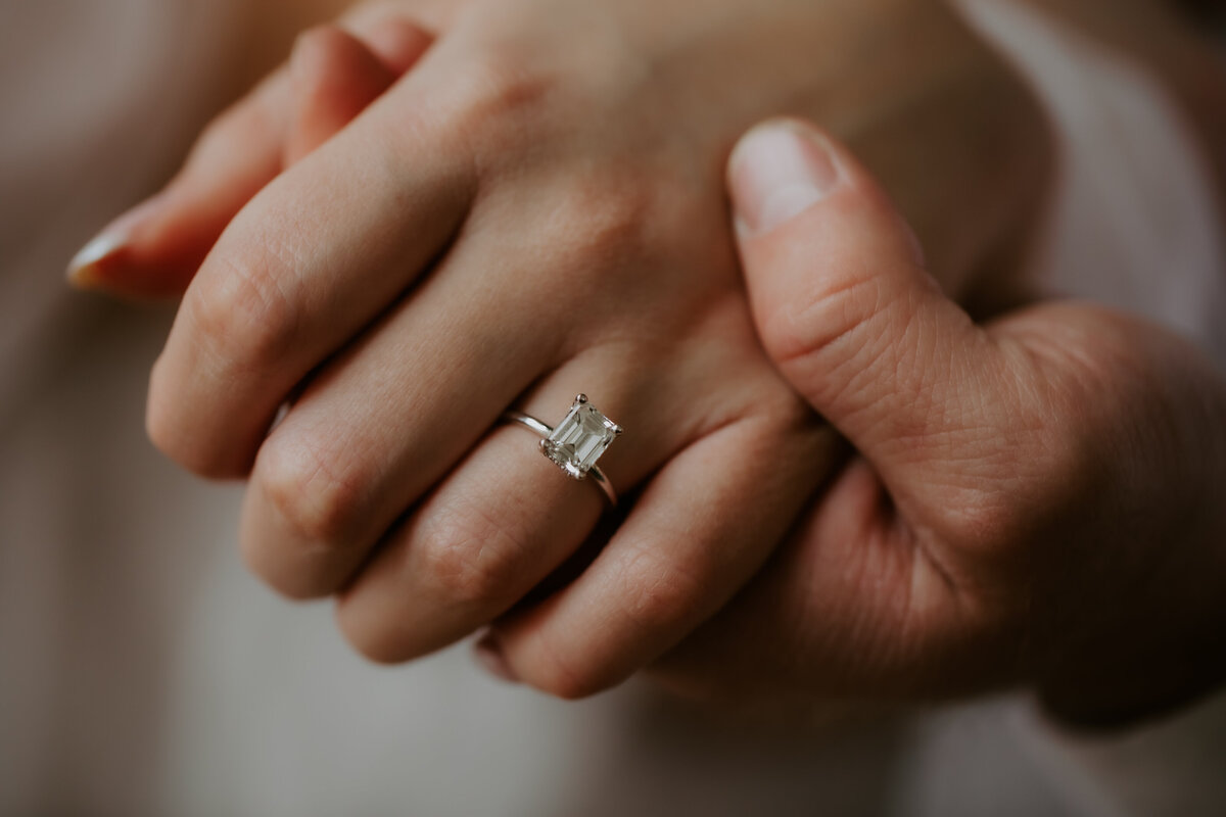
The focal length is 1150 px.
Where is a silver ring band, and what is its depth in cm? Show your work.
Location: (546, 444)
Opposite edges: (511, 410), (615, 491)
Size in the image = √((615 − 511)² + (491 − 410)²) = 132 px
Real size ≈ 1.8 cm
Distance = focal length × real size / size in the image = 1150 × 1.8 / 132 = 15.7 cm
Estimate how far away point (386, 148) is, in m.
0.154
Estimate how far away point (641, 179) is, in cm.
16.8
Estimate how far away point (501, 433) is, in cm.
15.7
